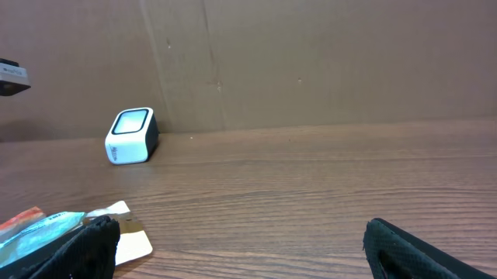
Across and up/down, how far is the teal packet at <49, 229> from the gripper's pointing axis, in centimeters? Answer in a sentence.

In the tool frame, pointing the fingers straight at the teal packet at <49, 229> calls for a shift of 25.1 centimeters to the left and 16.5 centimeters down.

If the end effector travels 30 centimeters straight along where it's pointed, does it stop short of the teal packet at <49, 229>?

no

